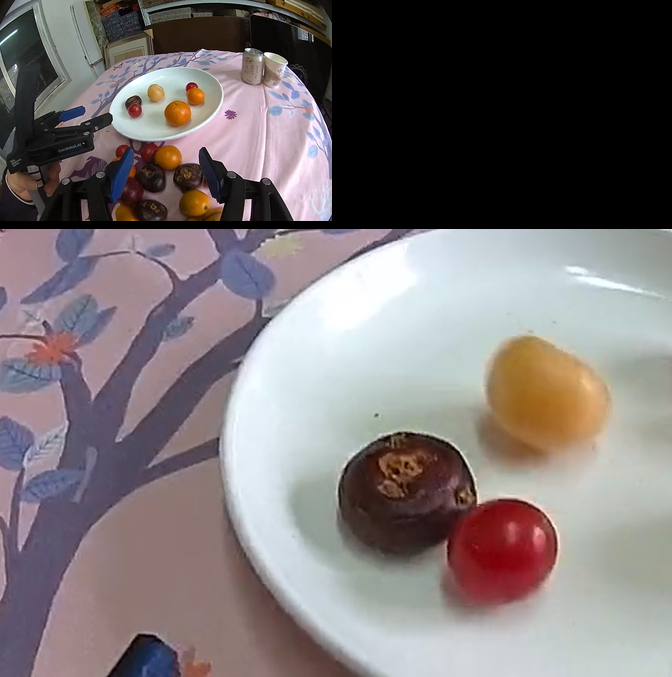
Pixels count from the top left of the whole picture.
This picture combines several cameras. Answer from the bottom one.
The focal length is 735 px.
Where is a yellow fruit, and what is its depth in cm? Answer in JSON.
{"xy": [544, 390], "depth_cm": 23.6}
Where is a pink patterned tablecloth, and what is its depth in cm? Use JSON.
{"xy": [83, 504], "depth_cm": 24.8}
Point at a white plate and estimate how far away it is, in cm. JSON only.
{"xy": [559, 302], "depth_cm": 31.6}
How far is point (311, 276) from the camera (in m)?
0.358
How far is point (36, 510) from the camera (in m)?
0.246
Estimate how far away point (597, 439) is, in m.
0.262
